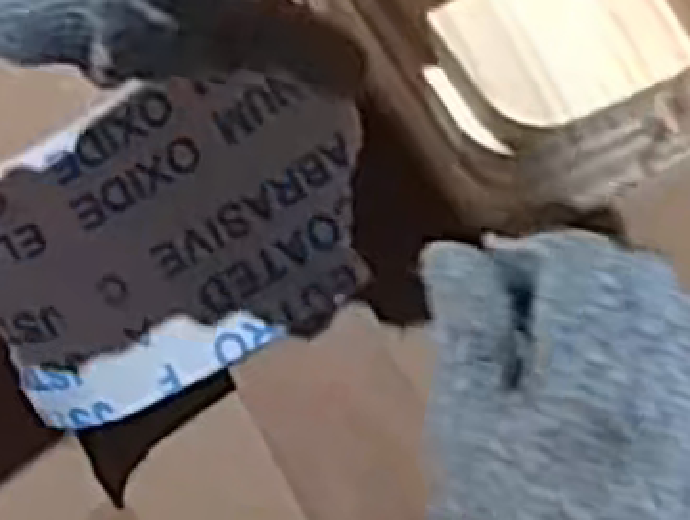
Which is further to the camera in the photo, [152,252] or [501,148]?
[152,252]

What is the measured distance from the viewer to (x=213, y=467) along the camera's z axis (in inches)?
16.96

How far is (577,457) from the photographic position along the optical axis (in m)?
0.353

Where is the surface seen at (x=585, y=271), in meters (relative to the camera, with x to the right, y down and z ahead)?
(0.062, 0.003, 0.372)

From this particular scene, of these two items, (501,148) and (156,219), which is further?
(156,219)

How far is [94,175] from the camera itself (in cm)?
45.0

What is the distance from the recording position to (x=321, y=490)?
16.77 inches

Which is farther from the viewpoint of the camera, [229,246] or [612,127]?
[229,246]

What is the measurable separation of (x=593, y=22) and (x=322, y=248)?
0.118 m

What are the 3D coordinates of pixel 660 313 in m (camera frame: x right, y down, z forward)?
(0.081, 0.014, 0.374)

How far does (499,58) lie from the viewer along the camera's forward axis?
362mm

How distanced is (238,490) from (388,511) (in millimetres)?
46

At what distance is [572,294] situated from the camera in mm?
371

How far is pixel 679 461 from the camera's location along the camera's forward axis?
356 millimetres

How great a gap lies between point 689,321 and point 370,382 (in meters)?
0.098

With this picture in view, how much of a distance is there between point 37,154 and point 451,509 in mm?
181

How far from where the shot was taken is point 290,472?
1.405 ft

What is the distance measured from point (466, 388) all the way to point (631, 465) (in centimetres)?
4.9

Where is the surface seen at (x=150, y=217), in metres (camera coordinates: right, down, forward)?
(-0.062, -0.013, 0.447)

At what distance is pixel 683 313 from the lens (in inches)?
14.95

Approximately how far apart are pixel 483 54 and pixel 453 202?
7.2cm
